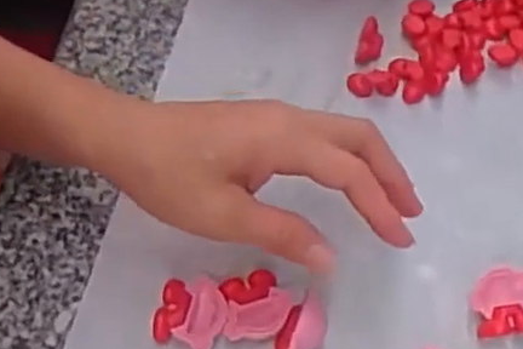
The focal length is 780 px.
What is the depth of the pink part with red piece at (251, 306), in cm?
39.1
